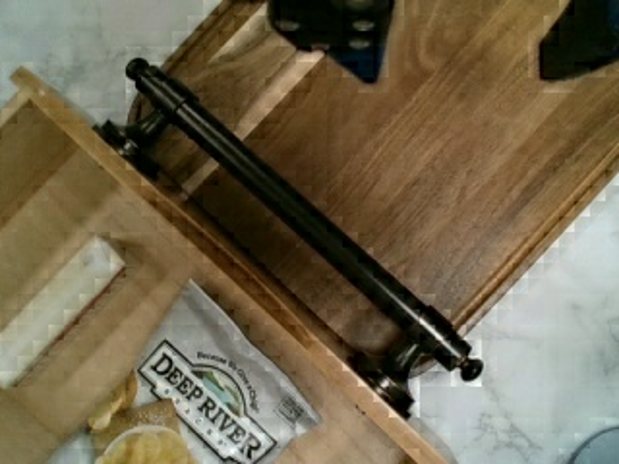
### Could you estimate how far the drawer located at <39, 290> is from the camera?
The camera sees the drawer located at <39, 290> at a depth of 45.2 cm.

### Figure out whether the long black bar handle located at <300, 219> or pixel <279, 155> is nearer the camera.
Of the two, pixel <279, 155> and the long black bar handle located at <300, 219>, the one nearest the camera is the long black bar handle located at <300, 219>.

### Give me the depth of pixel <215, 198>.
Pixel <215, 198> sits 45.8 cm from the camera.

### How far is the chip bag located at <206, 397> from the drawer located at <39, 290>?
The estimated distance from the drawer located at <39, 290> to the chip bag located at <206, 397> is 15.5 cm.

### Is it more than 20 cm from the camera to pixel <391, 290>? Write 1 for yes and 0 for no.
1

